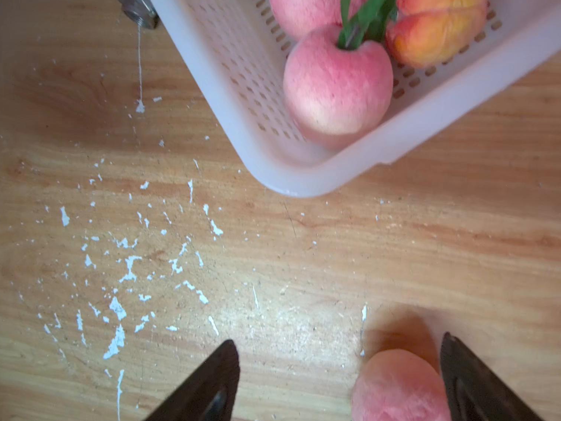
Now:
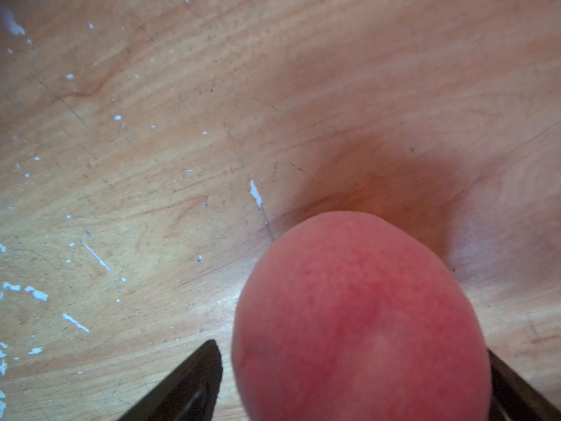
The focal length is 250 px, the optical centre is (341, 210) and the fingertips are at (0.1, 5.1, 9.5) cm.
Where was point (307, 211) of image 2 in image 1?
[386, 335]
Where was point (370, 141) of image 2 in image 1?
[431, 319]
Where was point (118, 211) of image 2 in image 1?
[284, 282]
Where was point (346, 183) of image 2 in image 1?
[411, 332]
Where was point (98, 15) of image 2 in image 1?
[332, 201]
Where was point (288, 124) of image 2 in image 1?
[396, 291]
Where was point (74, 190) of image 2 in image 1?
[267, 259]
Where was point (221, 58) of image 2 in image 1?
[379, 248]
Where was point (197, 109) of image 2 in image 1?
[356, 261]
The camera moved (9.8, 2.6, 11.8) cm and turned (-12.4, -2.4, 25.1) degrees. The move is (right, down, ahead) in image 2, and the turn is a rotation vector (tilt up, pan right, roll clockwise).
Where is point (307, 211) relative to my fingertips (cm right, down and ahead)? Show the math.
Same point in image 1: (386, 335)
Lens distortion: small
With the camera's turn undone = (386, 335) rotated by (12.4, 2.4, -25.1) degrees = (428, 245)
Shift in x = 428 - 307 = 121 px
Pixels from centre = 428 - 341 = 87 px
Depth = (focal length × move right - pixels from centre × move ahead) / shift = (250 × 9.8 - 87 × 11.8) / 121 = (2450 - 1026.6) / 121 = 1423.4 / 121 = 11.8 cm
Right of the camera = (x - centre x) × depth / focal length = (307 - 341) × 11.8 / 250 = -1.6 cm
Down from the camera = (y - centre y) × depth / focal length = (211 - 210) × 11.8 / 250 = 0.0 cm
Offset = (right, down, depth) - fingertips = (-1.6, 0.0, 11.8) - (0.1, 5.1, 9.5) = (-1.7, -5.1, 2.3) cm
Is that point where the fingertips would close? no
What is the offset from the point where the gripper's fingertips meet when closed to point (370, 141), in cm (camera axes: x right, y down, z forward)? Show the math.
Same point in image 1: (431, 319)
Lens distortion: small
With the camera's turn undone = (431, 319) rotated by (12.4, 2.4, -25.1) degrees = (463, 214)
Shift in x = 463 - 370 = 93 px
Pixels from centre = 463 - 341 = 122 px
Depth = (focal length × move right - pixels from centre × move ahead) / shift = (250 × 9.8 - 122 × 11.8) / 93 = (2450 - 1439.6) / 93 = 1010.4 / 93 = 10.9 cm
Right of the camera ≈ 1.3 cm
Down from the camera ≈ -2.8 cm
Offset = (right, down, depth) - fingertips = (1.3, -2.8, 10.9) - (0.1, 5.1, 9.5) = (1.2, -7.9, 1.4) cm
Is that point where the fingertips would close? no
